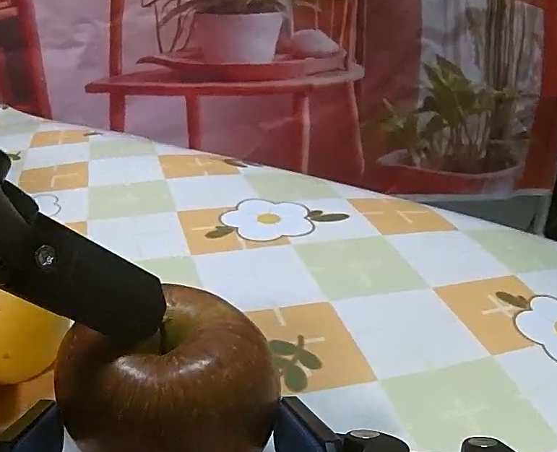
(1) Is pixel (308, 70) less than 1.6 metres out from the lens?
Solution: Yes.
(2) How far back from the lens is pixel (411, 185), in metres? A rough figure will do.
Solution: 1.01 metres.
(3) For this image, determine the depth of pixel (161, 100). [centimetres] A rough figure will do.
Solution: 83 centimetres.
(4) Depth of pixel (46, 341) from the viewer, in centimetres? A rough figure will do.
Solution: 18 centimetres.
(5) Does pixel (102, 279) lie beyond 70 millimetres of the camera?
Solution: Yes.
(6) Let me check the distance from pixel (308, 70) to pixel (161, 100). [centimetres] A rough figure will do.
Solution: 24 centimetres.
